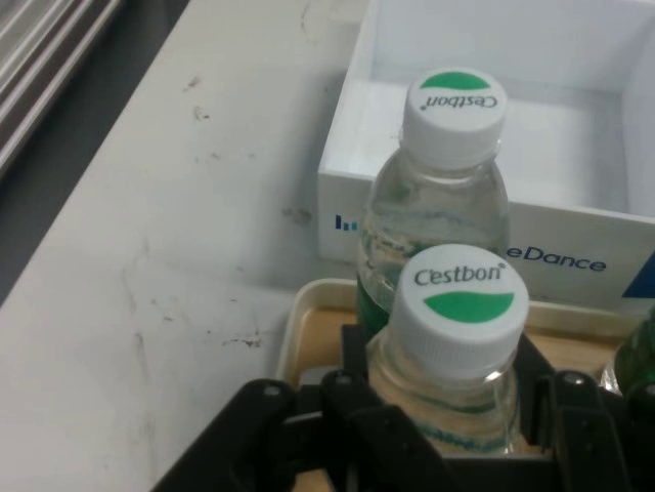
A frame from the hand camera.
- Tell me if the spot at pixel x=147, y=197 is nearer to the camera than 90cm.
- Yes
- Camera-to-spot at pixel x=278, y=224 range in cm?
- Approx. 41.0cm
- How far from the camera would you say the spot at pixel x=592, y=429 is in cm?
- Approx. 11.1cm
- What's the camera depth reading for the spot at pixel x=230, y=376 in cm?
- Approx. 34.8cm
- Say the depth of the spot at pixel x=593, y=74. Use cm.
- Approx. 47.0cm
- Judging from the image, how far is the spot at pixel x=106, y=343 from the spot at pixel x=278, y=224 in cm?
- Approx. 12.9cm
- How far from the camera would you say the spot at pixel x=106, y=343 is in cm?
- Approx. 36.1cm
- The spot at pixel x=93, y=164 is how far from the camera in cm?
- Approx. 44.4cm
